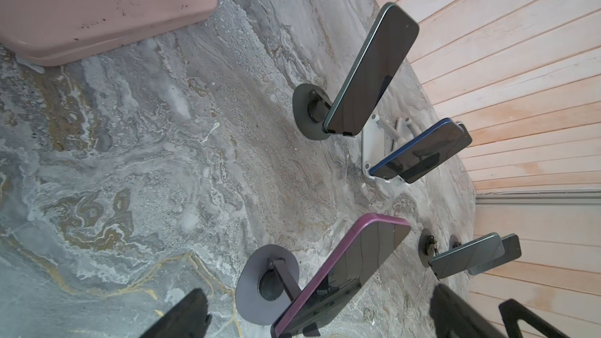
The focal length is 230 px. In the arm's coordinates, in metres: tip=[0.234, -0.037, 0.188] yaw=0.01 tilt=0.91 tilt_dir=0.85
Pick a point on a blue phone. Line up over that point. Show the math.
Blue phone: pixel (445, 138)
Where the gripper would land: (198, 247)
Gap right in the image ≈ 0.312 m
Gap up in the image ≈ 0.135 m
Image right, in the arm's axes = (cos(yaw), sin(yaw)) = (cos(0.01), sin(0.01)) = (1.000, 0.010)
Image up, in the arm's axes = (-sin(yaw), cos(yaw)) = (-0.010, 1.000)
Move = gap right × image right + gap up × image up = 0.312 × (1.000, 0.010) + 0.135 × (-0.010, 1.000) = (0.311, 0.138) m
Goal = tip + move = (0.234, -0.037) + (0.311, 0.138) = (0.545, 0.101) m
Length of the move = √(0.311² + 0.138²) = 0.340 m
Lined up to begin with (within 0.02 m)? 0.340 ≥ 0.02, so no
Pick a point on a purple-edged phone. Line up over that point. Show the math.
Purple-edged phone: pixel (378, 232)
Where the gripper would land: (198, 247)
Gap right in the image ≈ 0.089 m
Gap up in the image ≈ 0.018 m
Image right, in the arm's axes = (cos(yaw), sin(yaw)) = (cos(0.01), sin(0.01)) = (1.000, 0.010)
Image up, in the arm's axes = (-sin(yaw), cos(yaw)) = (-0.010, 1.000)
Move = gap right × image right + gap up × image up = 0.089 × (1.000, 0.010) + 0.018 × (-0.010, 1.000) = (0.089, 0.019) m
Goal = tip + move = (0.234, -0.037) + (0.089, 0.019) = (0.323, -0.018) m
Length of the move = √(0.089² + 0.019²) = 0.091 m
Lined up to begin with (within 0.02 m)? 0.091 ≥ 0.02, so no
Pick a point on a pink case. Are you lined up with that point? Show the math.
Pink case: pixel (78, 7)
Where the gripper would land: (198, 247)
Gap right in the image ≈ -0.100 m
Gap up in the image ≈ 0.173 m
Image right, in the arm's axes = (cos(yaw), sin(yaw)) = (cos(0.01), sin(0.01)) = (1.000, 0.010)
Image up, in the arm's axes = (-sin(yaw), cos(yaw)) = (-0.010, 1.000)
Move = gap right × image right + gap up × image up = -0.100 × (1.000, 0.010) + 0.173 × (-0.010, 1.000) = (-0.102, 0.172) m
Goal = tip + move = (0.234, -0.037) + (-0.102, 0.172) = (0.132, 0.135) m
Length of the move = √((-0.102)² + 0.172²) = 0.200 m
Lined up (within 0.02 m)? 0.200 ≥ 0.02, so no
